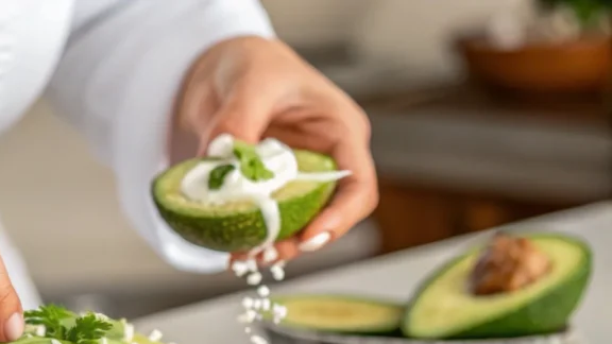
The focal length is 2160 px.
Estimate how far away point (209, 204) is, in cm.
103.3
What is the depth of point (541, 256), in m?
1.196
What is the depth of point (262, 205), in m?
1.024
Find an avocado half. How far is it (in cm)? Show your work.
Position in the image: (241, 213)
Edges: (163, 218), (330, 195)
Span in the image = √((330 − 163)² + (218 − 195)²) = 169 px
Actual span ≈ 8.2 cm
Depth = focal length × actual span ÷ span in the image = 2160 × 8.2 ÷ 169 = 104.8 cm
